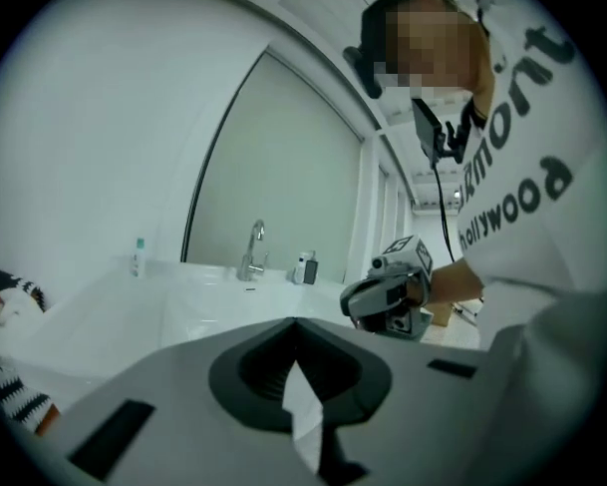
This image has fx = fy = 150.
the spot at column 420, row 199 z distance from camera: 313.4 centimeters
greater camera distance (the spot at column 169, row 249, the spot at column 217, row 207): the spot at column 217, row 207
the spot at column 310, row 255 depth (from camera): 84.9 centimeters
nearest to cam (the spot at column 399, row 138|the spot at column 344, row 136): the spot at column 344, row 136
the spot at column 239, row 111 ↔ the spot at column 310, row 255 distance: 98.4 centimeters
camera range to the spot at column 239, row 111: 69.7 centimeters
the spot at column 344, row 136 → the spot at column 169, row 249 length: 186.3 centimeters
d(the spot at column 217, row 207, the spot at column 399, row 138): 266.5 centimeters
